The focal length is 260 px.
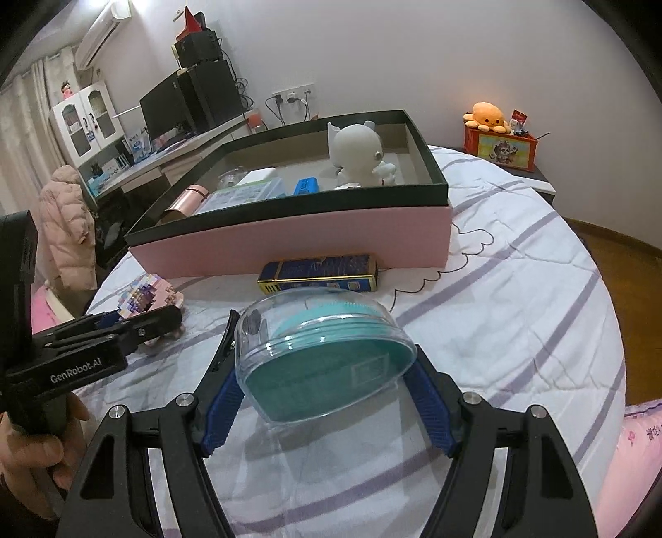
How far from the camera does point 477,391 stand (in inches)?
3.89

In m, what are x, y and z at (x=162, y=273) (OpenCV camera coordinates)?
(-0.164, -0.011, 0.217)

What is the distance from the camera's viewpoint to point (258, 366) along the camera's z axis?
79 mm

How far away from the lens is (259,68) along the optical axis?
0.977 meters

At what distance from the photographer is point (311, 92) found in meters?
1.042

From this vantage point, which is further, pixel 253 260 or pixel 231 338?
pixel 253 260

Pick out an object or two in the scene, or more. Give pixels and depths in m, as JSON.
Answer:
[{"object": "white figurine", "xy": [360, 155], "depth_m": 0.183}, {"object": "white striped quilt", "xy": [516, 289], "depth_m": 0.129}]

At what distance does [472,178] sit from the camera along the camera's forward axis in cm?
21.9

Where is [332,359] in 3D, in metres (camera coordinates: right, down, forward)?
(0.002, 0.027, 0.088)

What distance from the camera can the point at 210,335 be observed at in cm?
16.1

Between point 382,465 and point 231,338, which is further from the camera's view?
point 231,338

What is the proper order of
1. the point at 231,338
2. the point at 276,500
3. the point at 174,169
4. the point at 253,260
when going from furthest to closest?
the point at 174,169 → the point at 253,260 → the point at 231,338 → the point at 276,500

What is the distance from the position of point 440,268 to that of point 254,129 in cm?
137.4

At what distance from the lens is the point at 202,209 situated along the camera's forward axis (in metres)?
0.222

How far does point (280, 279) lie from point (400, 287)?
0.253 ft

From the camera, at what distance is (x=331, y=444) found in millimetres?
100

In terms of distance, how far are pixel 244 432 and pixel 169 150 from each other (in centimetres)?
142.1

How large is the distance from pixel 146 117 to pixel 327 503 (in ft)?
6.732
